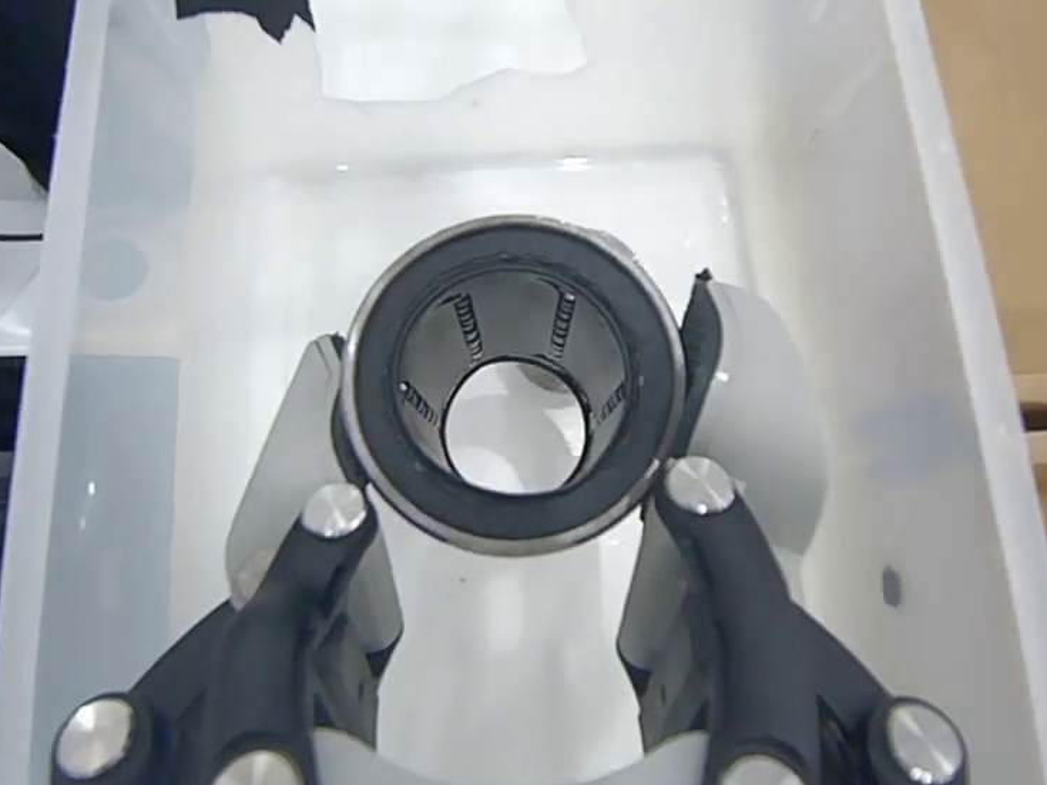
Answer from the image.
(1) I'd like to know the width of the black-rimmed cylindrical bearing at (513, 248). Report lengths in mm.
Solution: Approximately 51 millimeters
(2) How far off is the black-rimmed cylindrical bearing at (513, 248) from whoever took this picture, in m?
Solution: Approximately 0.111 meters
